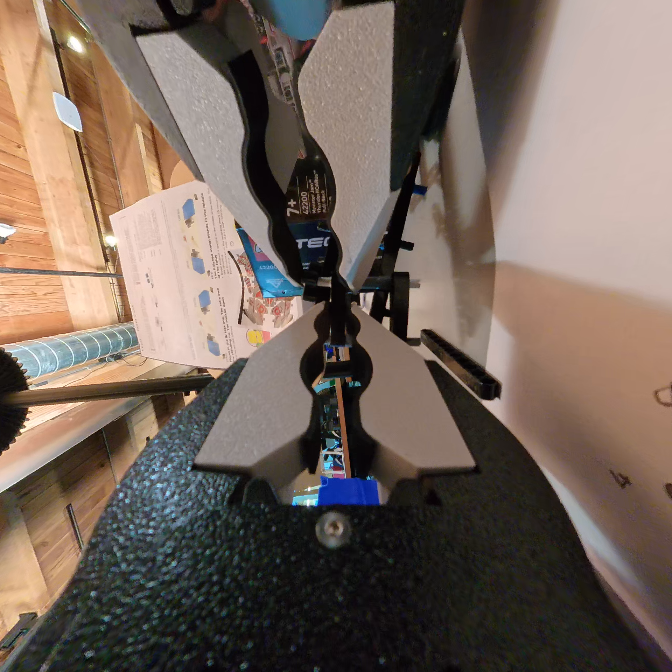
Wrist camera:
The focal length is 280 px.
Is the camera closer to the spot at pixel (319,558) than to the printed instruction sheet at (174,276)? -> yes
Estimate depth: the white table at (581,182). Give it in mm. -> 74 millimeters
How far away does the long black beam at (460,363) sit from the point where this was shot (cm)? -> 14.5 centimeters
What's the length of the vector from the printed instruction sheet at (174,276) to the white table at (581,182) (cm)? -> 51.7 centimeters
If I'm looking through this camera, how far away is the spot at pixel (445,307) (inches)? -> 6.8 inches
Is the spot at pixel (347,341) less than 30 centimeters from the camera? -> yes
